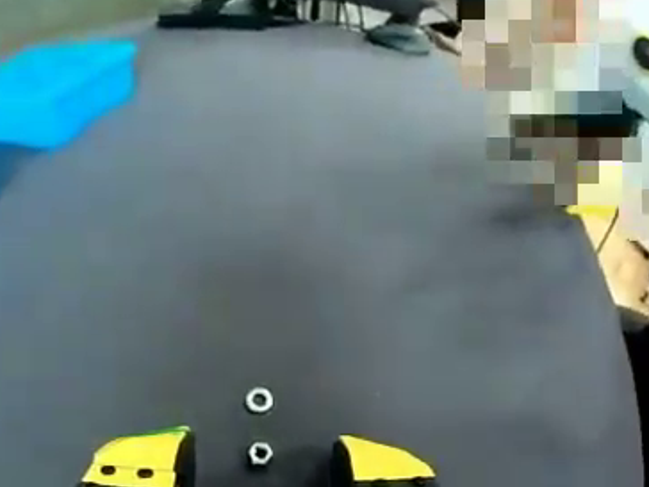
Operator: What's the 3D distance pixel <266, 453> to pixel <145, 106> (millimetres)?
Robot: 293 millimeters
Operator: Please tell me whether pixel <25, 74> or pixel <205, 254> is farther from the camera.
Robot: pixel <25, 74>
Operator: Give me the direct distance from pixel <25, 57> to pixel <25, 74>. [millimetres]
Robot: 24 millimeters
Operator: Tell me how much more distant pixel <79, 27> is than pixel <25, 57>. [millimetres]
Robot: 194 millimeters
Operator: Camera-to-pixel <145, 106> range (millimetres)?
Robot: 288 millimeters
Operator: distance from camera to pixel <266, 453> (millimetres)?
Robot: 117 millimeters
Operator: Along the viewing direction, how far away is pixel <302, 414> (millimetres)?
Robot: 131 millimeters
